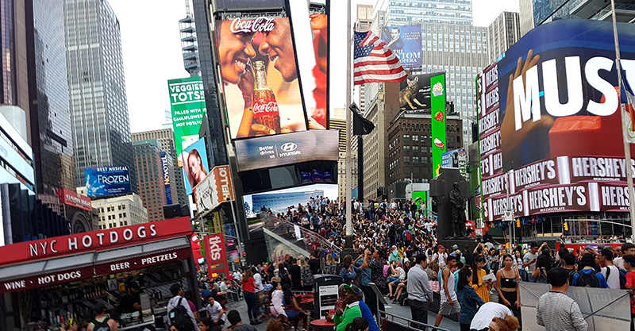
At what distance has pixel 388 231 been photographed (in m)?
31.8

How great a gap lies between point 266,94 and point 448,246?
34.9 meters

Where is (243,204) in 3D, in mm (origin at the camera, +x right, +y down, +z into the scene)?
(-7206, 3776, 57469)

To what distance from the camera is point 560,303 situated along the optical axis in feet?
21.3

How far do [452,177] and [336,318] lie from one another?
1604cm

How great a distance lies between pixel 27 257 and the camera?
56.4ft

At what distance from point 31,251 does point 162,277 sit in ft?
14.3

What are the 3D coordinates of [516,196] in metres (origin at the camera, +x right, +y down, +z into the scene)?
(19.73, 3.07, 58.72)

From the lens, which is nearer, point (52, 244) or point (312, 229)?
point (52, 244)

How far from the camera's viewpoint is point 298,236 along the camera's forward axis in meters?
26.7

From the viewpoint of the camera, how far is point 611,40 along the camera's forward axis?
54344mm

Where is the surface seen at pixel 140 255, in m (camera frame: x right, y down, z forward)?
(-4.89, 2.47, 16.33)

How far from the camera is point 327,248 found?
85.8ft

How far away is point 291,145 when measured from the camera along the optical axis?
55844 mm

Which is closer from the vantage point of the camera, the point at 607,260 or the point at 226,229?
the point at 607,260

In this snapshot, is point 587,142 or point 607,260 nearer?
point 607,260

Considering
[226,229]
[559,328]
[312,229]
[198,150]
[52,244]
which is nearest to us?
[559,328]

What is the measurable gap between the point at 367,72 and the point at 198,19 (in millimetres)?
45035

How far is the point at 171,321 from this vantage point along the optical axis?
38.1ft

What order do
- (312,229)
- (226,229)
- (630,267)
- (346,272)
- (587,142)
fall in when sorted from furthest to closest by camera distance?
(226,229)
(587,142)
(312,229)
(346,272)
(630,267)

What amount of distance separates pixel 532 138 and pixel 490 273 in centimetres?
4623

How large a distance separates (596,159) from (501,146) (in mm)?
10700

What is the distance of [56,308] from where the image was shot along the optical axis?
1831cm
